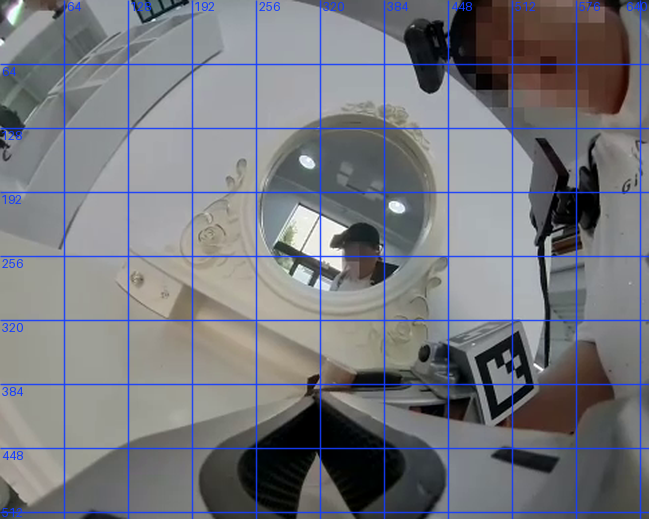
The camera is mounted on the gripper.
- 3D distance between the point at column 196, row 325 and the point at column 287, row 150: 52.4 cm.
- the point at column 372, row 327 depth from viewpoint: 44.1 cm.
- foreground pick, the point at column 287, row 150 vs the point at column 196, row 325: The point at column 196, row 325.
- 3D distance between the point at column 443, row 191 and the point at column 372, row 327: 45.1 cm.
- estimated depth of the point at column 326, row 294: 45.5 cm.
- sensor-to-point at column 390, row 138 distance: 63.0 cm.
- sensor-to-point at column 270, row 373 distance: 33.4 cm.
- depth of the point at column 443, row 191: 55.4 cm.
